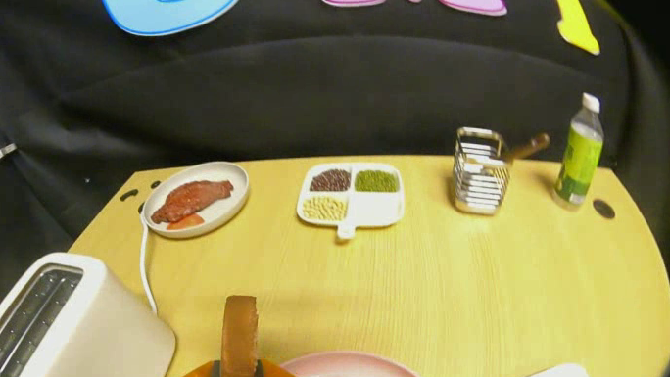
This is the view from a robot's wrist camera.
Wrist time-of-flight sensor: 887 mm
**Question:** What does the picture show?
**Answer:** A wooden table in front of a black cloth holds a toaster, a dish of meat, a divided tray of beans, a wire basket, a bottle and a pink plate.

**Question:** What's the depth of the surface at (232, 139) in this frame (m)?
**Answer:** 0.675

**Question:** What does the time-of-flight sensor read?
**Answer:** 887 mm

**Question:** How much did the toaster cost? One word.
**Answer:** Unknown

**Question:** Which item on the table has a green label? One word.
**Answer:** Bottle

